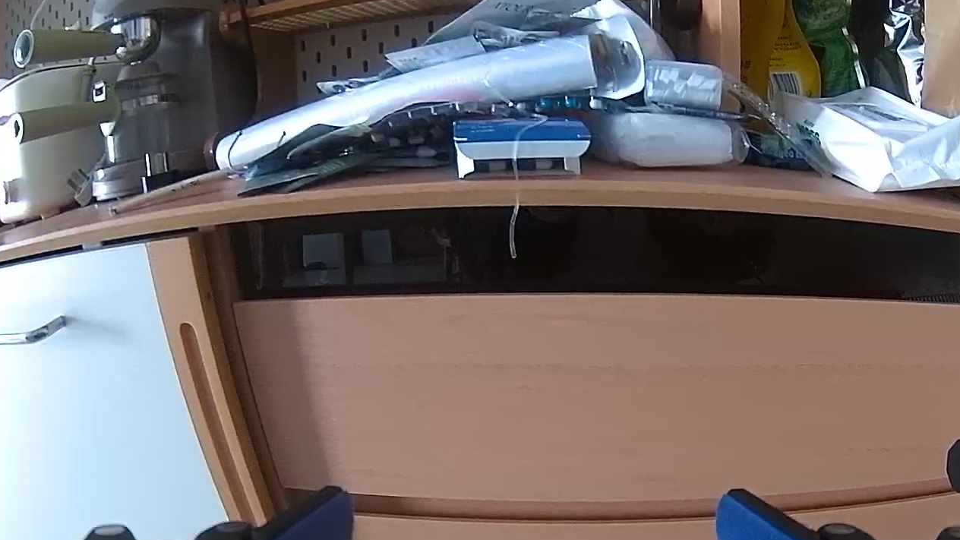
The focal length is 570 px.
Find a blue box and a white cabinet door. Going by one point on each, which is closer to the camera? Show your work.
Blue box: pixel (522, 146), depth: about 24.7 cm
White cabinet door: pixel (59, 385), depth: about 35.3 cm
Comparison: 24.7 < 35.3
Closer to the camera: blue box
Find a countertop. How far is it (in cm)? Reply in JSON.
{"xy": [629, 187], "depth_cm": 26.8}
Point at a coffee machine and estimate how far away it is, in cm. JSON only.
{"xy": [150, 74], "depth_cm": 40.4}
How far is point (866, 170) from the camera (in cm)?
28.1
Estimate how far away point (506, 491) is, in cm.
38.9
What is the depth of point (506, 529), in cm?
40.4
